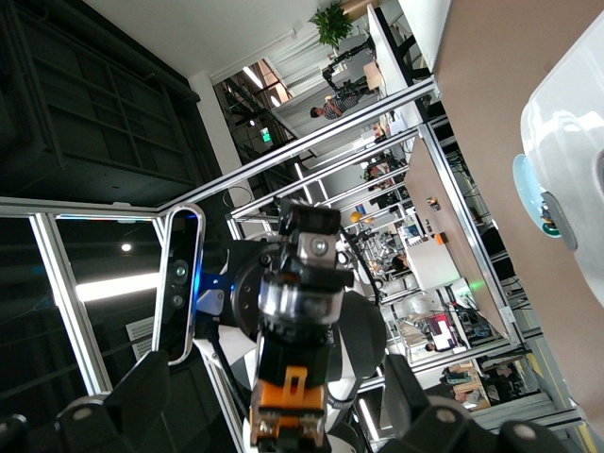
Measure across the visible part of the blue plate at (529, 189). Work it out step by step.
Physical size ~ 18.7 cm
Edge pixels: (515, 157), (550, 236)
Apparent size = sqrt((550 - 515)**2 + (236 - 157)**2) = 86 px
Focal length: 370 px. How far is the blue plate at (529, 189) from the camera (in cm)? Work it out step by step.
Distance from the camera = focal length * physical size / apparent size = 370 * 18.7 / 86 = 80.5 cm
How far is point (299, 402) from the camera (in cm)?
21.0
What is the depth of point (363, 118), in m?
1.33
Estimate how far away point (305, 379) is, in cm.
20.9
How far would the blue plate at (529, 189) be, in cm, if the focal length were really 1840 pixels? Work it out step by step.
Distance from the camera = focal length * physical size / apparent size = 1840 * 18.7 / 86 = 400.1 cm
